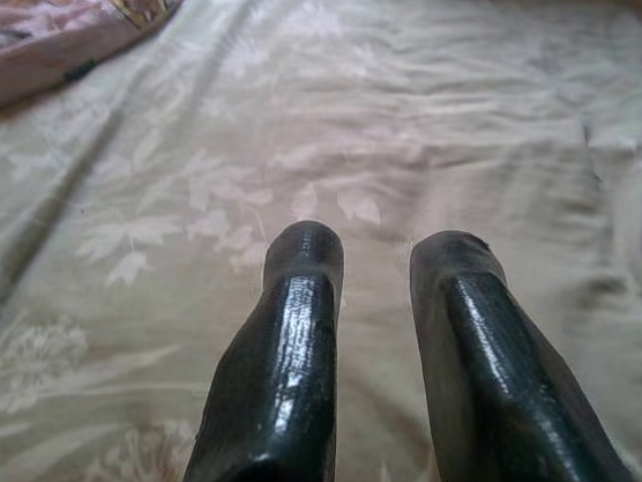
Q1. Which of the spot at (495, 280) or the spot at (395, 133) is the shorter distance from the camera?
A1. the spot at (495, 280)

Q2. Between the spot at (560, 133) and the spot at (81, 450), which is at greater depth?
A2. the spot at (560, 133)

Q3. Quick one: depth of the spot at (627, 202) in inches?
A3. 13.5 inches

Q4. I need the actual distance from the spot at (495, 280) to the spot at (81, 450), not the on-screen one. Use inches.
A4. 10.9 inches

Q5. Give the 3D distance separating the spot at (395, 133) and the spot at (627, 202). Use inches.
A5. 7.7 inches

Q6. Distance of the spot at (110, 225) from the lens in inches?
A6. 14.4 inches

